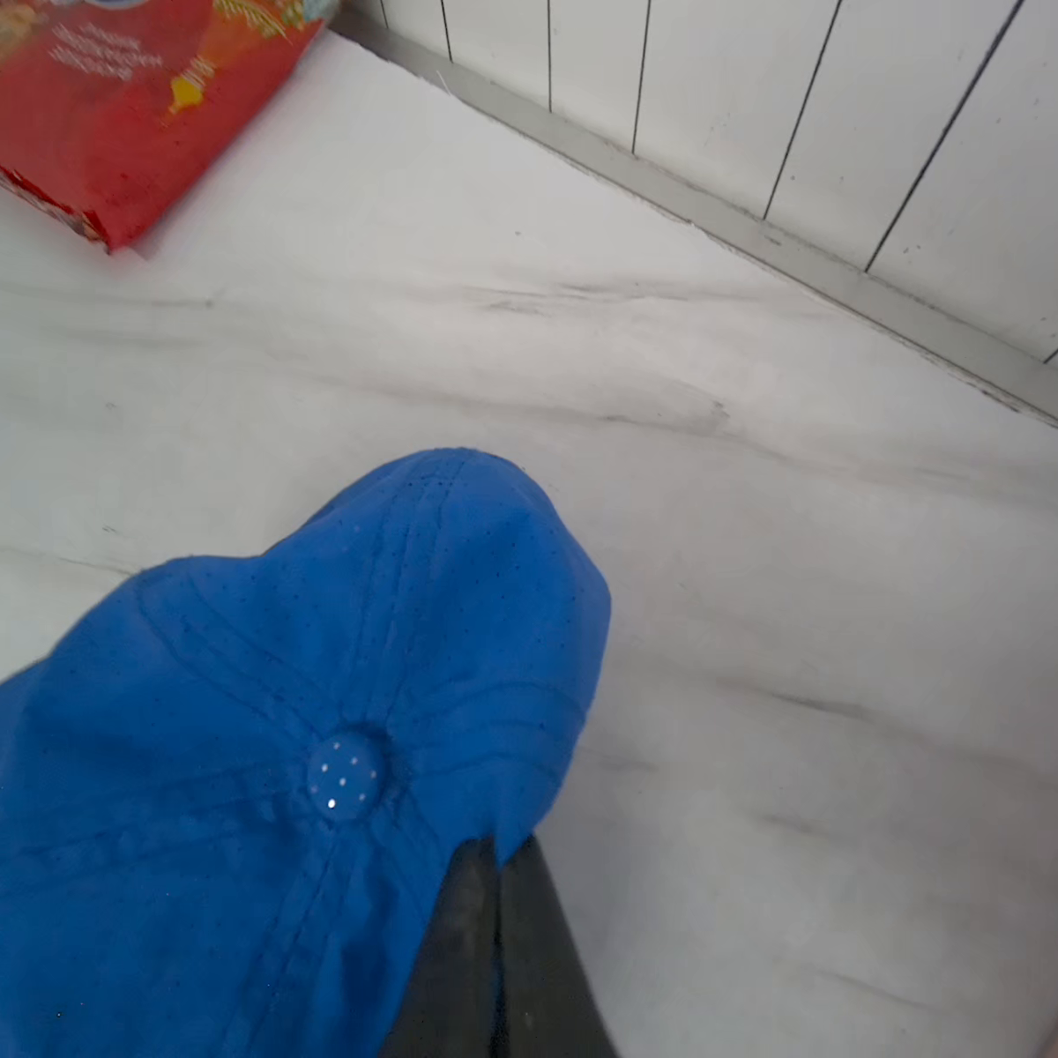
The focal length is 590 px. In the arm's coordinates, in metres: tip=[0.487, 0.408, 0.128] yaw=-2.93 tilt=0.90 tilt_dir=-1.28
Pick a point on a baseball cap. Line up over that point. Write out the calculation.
Baseball cap: pixel (151, 857)
Where the gripper would land: (530, 847)
Error right in the image ≈ -0.055 m
Error up in the image ≈ 0.001 m
Image right, in the arm's axes = (cos(yaw), sin(yaw)) = (cos(-2.93), sin(-2.93)) = (-0.978, -0.210)
Image up, in the arm's axes = (-sin(yaw), cos(yaw)) = (0.210, -0.978)
Move = error right × image right + error up × image up = -0.055 × (-0.978, -0.210) + 0.001 × (0.210, -0.978) = (0.054, 0.011) m
Goal = tip + move = (0.487, 0.408) + (0.054, 0.011) = (0.541, 0.419) m
Distance to move = √(0.054² + 0.011²) = 0.055 m
Already lined up (within 0.02 m)? 0.055 ≥ 0.02, so no
